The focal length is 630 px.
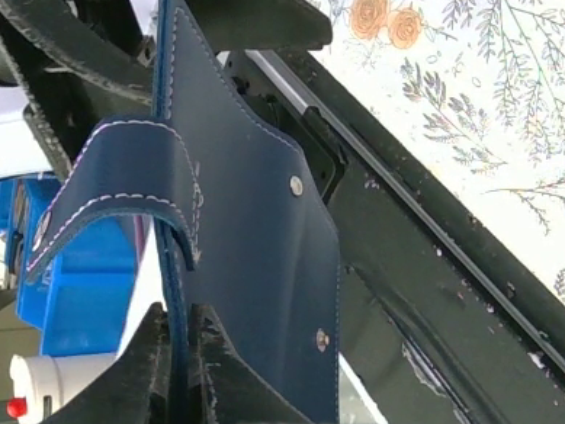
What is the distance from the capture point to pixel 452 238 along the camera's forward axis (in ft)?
1.370

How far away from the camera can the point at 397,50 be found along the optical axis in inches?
17.90

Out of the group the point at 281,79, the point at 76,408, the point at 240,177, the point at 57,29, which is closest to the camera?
the point at 76,408

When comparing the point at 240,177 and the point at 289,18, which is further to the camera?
the point at 289,18

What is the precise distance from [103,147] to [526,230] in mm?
308

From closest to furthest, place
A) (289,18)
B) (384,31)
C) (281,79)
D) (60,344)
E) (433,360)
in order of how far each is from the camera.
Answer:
1. (289,18)
2. (433,360)
3. (384,31)
4. (281,79)
5. (60,344)

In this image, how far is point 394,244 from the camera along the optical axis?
451 millimetres

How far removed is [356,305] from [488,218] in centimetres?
12.5

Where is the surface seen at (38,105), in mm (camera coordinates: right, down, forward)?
(-85, -38, 211)

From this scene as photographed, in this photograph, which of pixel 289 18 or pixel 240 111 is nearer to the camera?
pixel 240 111

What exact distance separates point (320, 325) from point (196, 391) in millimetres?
117

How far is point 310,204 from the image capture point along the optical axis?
0.690 feet

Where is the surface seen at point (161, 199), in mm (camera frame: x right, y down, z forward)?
(-23, -2, 115)

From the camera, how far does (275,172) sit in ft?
0.625

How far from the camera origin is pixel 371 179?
0.471 m

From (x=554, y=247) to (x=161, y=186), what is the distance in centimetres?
29.7

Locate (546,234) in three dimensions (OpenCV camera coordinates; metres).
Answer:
(0.141, 0.013, 0.365)

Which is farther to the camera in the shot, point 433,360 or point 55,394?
point 55,394

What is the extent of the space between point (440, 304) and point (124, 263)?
0.491 m

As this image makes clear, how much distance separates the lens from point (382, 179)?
1.530 ft

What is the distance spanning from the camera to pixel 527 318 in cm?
37.8

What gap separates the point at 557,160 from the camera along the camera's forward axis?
0.362 m

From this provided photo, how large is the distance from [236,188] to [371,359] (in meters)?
0.328
